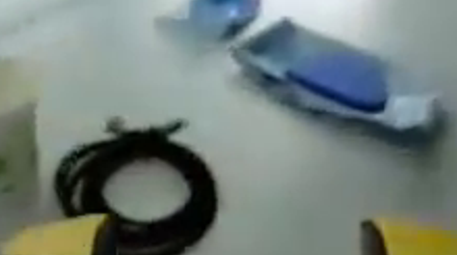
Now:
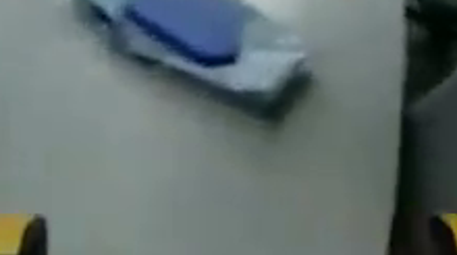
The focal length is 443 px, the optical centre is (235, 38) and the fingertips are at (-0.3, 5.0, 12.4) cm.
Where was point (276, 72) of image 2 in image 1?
[423, 111]
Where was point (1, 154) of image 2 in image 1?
[229, 199]
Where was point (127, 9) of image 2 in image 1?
[289, 72]
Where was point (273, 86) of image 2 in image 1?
[425, 121]
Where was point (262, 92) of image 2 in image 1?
[420, 127]
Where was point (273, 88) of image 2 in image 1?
[426, 123]
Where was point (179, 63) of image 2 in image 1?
[346, 112]
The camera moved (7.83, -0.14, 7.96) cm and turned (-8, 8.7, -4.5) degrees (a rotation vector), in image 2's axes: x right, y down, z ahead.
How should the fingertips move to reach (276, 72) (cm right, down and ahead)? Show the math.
Match in image 1: (423, 111)
Lens distortion: too large to triangulate
Depth ≈ 31.6 cm
Right of the camera = (x − centre x) × depth / focal length = (276 − 235) × 31.6 / 443 = 2.9 cm
Down from the camera = (y − centre y) × depth / focal length = (72 − 38) × 31.6 / 443 = 2.4 cm
From the fingertips = (right, down, depth) − fingertips = (2.9, 2.4, 31.6) − (-0.3, 5.0, 12.4) = (3.2, -2.6, 19.2) cm
Between the fingers? no
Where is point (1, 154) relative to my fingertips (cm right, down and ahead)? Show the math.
Match in image 1: (229, 199)
Lens distortion: too large to triangulate
Depth ≈ 21.9 cm
Right of the camera ≈ -13.3 cm
Down from the camera ≈ 6.6 cm
From the fingertips = (right, down, depth) − fingertips = (-13.3, 6.6, 21.9) − (-0.3, 5.0, 12.4) = (-13.0, 1.6, 9.5) cm
Between the fingers? no
